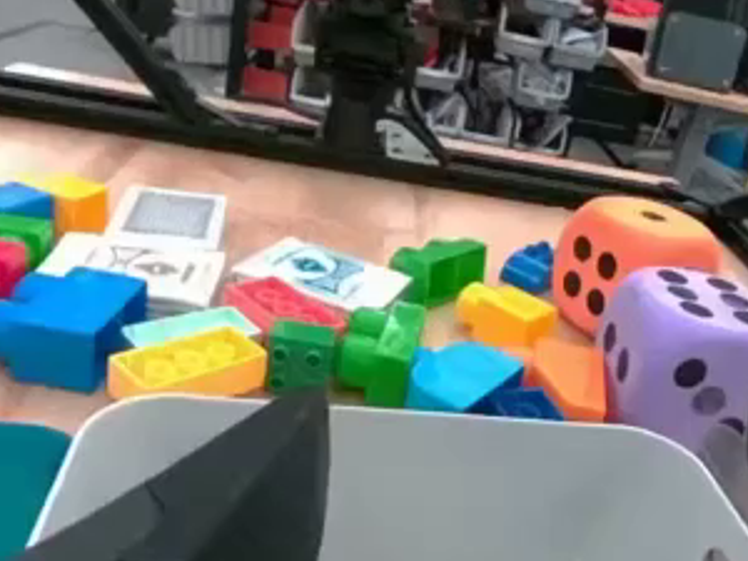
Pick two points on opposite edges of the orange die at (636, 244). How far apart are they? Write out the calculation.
Real size ≈ 10.0 cm
Opposite edges: (553, 286), (691, 217)
Size in pixels = √((691 - 553)² + (286 - 217)²) = 154 px
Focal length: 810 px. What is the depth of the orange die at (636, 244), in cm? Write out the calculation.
Depth = focal length · real size / size in pixels = 810 · 10.0 / 154 = 52.6 cm
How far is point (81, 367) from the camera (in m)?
0.36
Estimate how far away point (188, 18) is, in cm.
262.7
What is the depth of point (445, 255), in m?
0.54
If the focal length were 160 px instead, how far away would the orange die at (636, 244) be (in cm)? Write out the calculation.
Depth = focal length · real size / size in pixels = 160 · 10.0 / 154 = 10.4 cm
